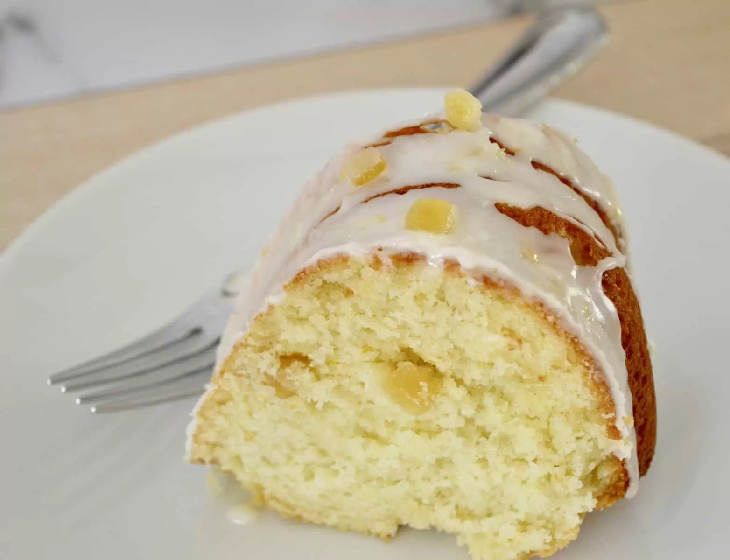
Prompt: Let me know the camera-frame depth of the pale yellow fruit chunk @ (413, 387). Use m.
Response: 0.209

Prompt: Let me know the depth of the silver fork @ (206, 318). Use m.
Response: 0.256

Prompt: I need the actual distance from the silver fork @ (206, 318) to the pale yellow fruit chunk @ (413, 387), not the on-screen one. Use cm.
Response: 6.5

